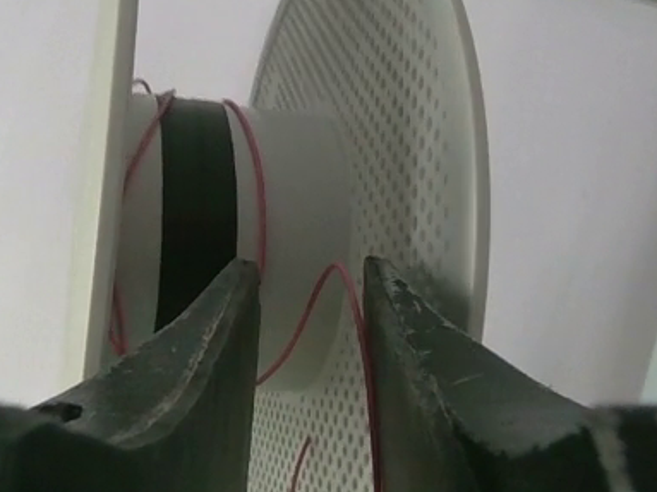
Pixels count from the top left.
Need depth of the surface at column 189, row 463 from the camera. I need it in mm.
64 mm
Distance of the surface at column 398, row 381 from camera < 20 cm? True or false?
true
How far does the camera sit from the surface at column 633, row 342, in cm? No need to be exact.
74 cm
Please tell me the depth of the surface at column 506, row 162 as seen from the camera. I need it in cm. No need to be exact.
75 cm
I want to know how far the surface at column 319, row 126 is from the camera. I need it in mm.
189 mm
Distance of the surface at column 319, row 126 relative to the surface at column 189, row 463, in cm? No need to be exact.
13 cm
